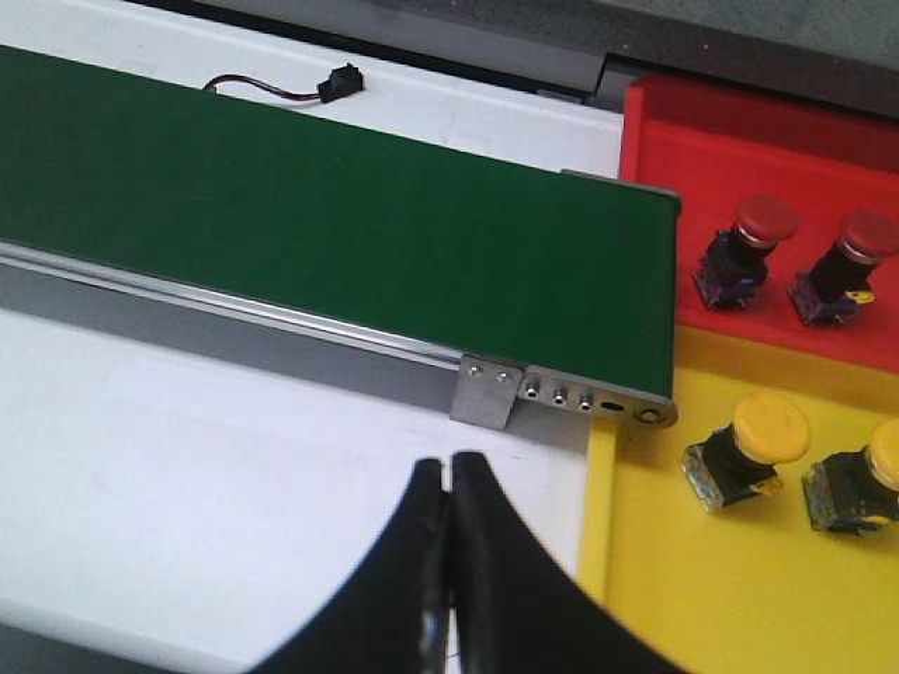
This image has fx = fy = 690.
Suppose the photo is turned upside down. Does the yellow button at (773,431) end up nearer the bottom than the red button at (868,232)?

No

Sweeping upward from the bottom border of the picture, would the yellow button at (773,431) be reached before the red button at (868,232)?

Yes

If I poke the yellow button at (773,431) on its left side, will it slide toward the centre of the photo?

No

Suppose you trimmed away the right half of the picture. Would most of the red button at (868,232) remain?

No

